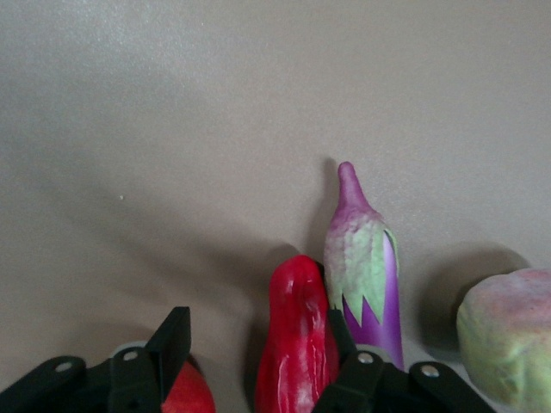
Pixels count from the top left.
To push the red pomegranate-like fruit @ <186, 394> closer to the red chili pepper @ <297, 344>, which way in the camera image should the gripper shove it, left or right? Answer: Right.
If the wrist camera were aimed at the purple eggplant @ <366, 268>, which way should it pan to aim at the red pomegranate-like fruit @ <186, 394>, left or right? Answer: Left.
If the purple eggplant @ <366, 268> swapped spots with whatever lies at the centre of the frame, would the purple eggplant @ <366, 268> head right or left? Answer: Left.
